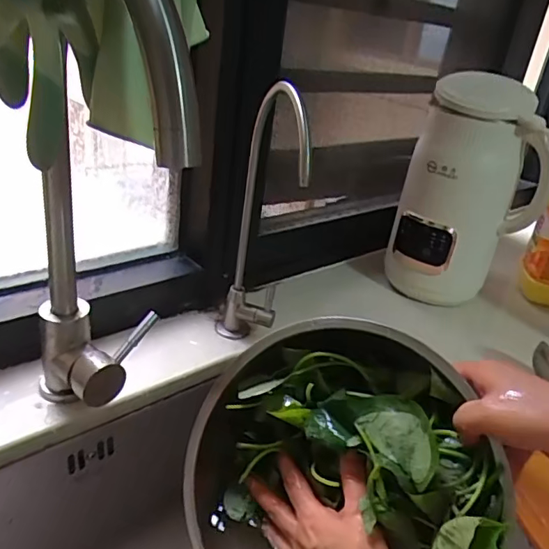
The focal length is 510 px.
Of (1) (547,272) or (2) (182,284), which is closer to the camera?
(2) (182,284)

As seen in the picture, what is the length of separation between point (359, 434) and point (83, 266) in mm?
384

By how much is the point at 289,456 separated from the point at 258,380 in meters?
0.068

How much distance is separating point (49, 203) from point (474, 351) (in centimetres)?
57.5

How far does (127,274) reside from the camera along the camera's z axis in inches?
25.13

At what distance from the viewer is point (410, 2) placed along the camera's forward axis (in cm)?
76.3

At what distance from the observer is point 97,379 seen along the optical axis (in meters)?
0.456

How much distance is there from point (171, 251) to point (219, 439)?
0.313 m

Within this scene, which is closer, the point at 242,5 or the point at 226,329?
the point at 242,5

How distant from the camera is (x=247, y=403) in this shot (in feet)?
1.410

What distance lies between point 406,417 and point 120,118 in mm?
280

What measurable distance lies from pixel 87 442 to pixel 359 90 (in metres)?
0.618

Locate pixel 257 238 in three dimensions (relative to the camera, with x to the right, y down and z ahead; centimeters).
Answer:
(-2.4, -5.1, 73.1)

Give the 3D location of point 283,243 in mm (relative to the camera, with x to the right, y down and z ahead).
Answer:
(13, -47, 767)

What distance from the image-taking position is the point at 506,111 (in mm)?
662

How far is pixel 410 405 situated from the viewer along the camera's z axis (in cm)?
36.9

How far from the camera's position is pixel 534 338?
2.375 feet

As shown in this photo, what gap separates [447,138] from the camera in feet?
2.231

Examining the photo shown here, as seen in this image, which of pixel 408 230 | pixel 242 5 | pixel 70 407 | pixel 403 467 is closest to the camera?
pixel 403 467

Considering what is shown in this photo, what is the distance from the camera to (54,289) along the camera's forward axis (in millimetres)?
460

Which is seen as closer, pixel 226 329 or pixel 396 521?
pixel 396 521

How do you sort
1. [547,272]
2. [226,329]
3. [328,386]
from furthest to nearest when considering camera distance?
[547,272] > [226,329] > [328,386]

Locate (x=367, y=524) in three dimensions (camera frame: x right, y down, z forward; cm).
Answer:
(6.5, 17.5, 35.7)
